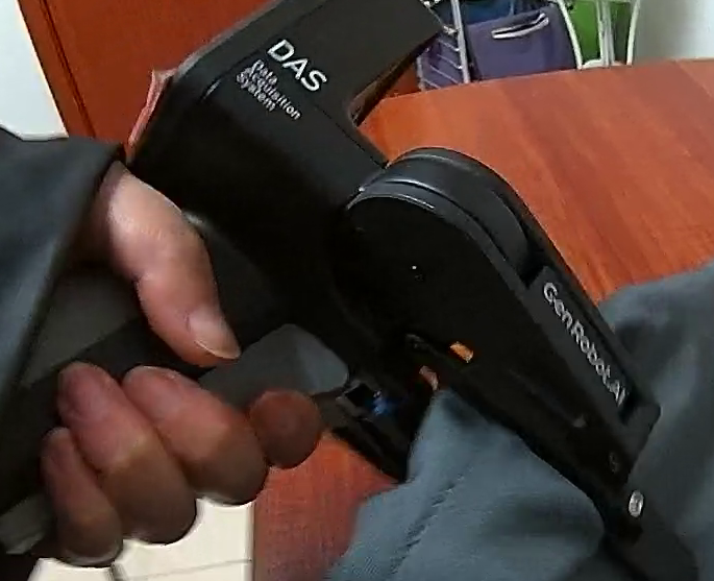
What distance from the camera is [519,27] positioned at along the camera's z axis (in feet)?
5.056

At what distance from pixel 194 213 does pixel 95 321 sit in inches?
1.40

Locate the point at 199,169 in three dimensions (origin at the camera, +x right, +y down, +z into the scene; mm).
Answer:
(-37, -29, 177)

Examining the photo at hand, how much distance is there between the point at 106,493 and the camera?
0.556 ft

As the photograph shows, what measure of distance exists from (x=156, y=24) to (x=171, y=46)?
7.1cm

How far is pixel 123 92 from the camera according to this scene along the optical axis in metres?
1.897

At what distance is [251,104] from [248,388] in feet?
0.235

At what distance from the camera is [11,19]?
1.867 m

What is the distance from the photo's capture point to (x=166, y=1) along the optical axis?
177.4 centimetres

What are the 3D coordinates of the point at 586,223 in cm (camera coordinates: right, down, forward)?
(13.8, -4.4, 45.3)

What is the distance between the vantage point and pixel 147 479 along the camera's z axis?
0.553ft

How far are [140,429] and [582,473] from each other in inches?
4.03

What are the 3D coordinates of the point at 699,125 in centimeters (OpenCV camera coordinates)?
(25.3, -13.5, 53.4)

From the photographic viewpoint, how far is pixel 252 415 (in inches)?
7.54

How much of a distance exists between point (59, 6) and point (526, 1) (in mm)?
1121

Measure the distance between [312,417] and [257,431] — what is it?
0.016 metres

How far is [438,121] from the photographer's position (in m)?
0.620

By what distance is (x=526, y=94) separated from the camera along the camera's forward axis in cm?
63.5
